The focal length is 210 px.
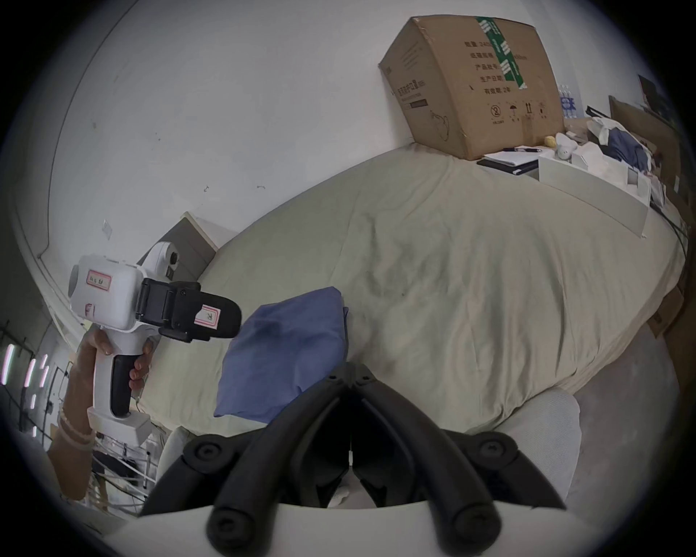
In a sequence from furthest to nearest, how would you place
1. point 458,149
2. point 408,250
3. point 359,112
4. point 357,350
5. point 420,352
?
point 359,112 > point 458,149 > point 408,250 > point 357,350 > point 420,352

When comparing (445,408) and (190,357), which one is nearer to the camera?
(445,408)

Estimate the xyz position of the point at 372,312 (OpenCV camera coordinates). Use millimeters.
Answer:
(35, 48, 287)

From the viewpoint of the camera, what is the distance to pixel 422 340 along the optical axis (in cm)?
22.2

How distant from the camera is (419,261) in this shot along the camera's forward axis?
1.022 feet

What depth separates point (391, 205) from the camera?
485mm

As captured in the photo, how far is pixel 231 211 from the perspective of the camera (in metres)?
1.188

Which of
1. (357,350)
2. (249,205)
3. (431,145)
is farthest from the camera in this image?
(249,205)

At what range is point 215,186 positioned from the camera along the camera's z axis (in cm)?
106.4

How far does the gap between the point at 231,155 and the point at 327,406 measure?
1.361 metres

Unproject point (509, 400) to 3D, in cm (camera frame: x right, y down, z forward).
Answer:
(15.2, 11.5, 13.2)

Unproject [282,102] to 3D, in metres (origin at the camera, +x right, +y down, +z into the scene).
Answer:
(-0.345, -0.939, 0.798)

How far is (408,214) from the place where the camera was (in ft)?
1.384

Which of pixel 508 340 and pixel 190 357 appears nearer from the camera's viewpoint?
pixel 508 340

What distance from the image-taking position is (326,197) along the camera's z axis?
799mm

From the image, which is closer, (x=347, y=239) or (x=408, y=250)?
(x=408, y=250)

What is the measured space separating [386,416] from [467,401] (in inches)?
6.01

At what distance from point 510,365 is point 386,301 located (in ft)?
0.598

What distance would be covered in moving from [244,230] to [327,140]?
2.443 feet

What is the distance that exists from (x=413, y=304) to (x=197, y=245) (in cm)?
144.6

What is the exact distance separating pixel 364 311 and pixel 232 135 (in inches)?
49.32

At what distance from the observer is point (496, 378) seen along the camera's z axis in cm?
15.3

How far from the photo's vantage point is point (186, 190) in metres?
1.038
